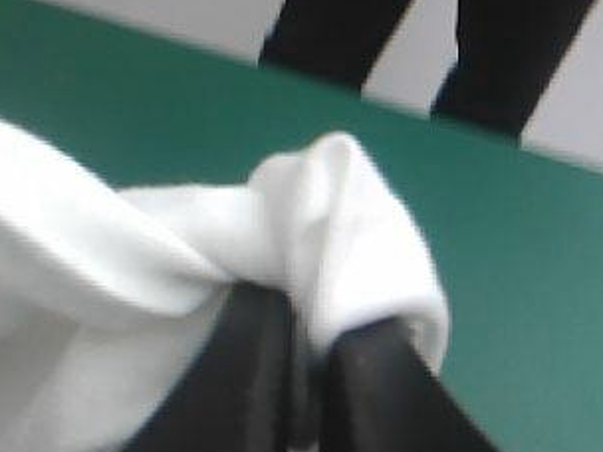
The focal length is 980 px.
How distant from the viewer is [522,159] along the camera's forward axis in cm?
78.0

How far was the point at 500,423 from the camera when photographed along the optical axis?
635 mm

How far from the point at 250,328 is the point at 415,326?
2.0cm

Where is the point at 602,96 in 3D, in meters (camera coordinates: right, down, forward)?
(0.594, -0.256, 1.930)

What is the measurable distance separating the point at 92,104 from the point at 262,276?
69.8 centimetres

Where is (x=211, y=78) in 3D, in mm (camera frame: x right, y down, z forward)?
(-76, -124, 816)

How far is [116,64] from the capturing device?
82.1cm

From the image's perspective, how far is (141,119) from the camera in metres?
0.78

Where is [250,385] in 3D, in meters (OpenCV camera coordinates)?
(-0.005, 0.014, 0.093)

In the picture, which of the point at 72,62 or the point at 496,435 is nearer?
the point at 496,435

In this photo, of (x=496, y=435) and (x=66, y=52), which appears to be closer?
(x=496, y=435)

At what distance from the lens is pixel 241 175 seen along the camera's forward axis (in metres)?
0.75

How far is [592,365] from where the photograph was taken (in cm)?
66.7

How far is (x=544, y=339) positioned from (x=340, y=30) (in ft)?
2.17

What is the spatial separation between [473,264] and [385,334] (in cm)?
61.7

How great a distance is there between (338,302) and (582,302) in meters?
0.62

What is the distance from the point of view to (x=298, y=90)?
0.81 m

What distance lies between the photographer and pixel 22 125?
2.517ft

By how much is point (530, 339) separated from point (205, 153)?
0.908 ft

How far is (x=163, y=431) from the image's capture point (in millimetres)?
86
